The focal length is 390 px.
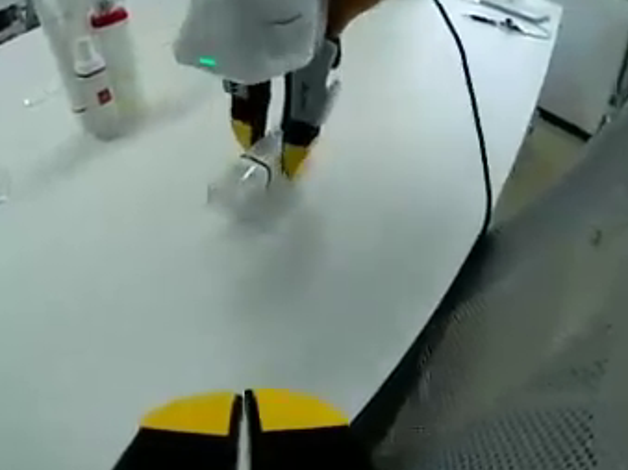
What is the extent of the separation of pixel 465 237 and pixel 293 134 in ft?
0.514

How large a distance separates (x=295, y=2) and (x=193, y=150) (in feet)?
0.785

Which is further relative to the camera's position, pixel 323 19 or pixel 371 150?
pixel 371 150

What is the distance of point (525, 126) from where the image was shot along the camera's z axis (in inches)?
16.79

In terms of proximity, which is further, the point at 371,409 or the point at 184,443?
the point at 371,409

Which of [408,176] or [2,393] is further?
[408,176]

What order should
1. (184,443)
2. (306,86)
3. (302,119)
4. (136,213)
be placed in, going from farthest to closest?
(136,213) > (302,119) > (306,86) > (184,443)

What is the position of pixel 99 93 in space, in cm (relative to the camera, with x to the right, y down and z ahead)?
(-21.0, -14.2, 32.8)

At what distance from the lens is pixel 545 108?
199.5 centimetres

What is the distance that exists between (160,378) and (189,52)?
0.595ft

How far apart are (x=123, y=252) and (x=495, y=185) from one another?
0.329 m

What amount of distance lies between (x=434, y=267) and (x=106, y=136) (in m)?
0.346

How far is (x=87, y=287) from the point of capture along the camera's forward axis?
24.2 centimetres

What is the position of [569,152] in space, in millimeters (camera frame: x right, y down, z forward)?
(1454, -415, 1808)

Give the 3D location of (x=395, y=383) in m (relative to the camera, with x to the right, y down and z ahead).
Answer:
(0.052, 0.089, 0.222)

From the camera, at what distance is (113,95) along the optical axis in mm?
349

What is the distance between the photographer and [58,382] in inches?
7.53

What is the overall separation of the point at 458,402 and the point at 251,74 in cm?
20.8

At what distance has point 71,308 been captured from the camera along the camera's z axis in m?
0.229

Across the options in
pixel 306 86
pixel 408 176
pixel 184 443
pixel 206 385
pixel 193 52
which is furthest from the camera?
pixel 408 176

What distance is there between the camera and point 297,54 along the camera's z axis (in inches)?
6.48

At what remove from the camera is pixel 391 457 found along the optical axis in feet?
0.627

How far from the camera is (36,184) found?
316 millimetres
